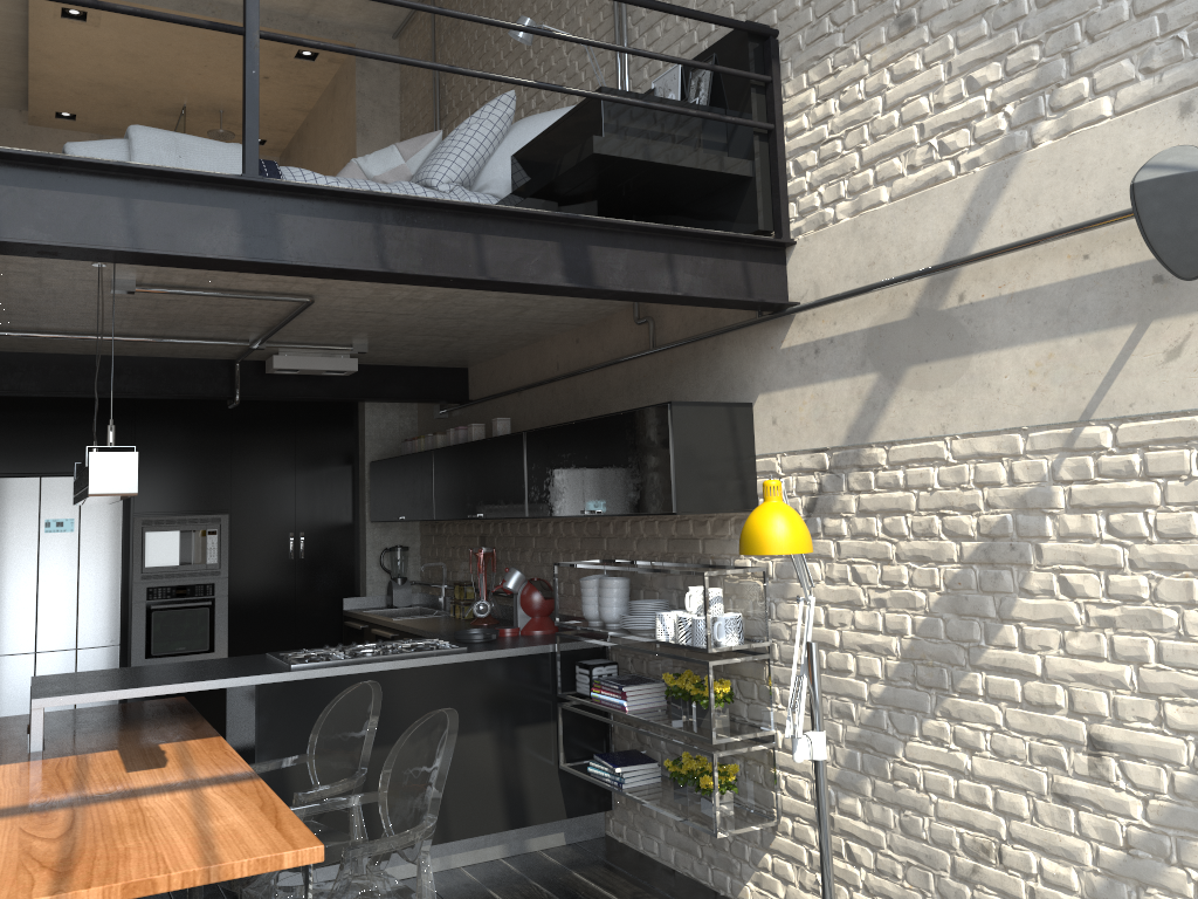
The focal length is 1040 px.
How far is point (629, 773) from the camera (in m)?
4.460
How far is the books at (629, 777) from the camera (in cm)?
446.6
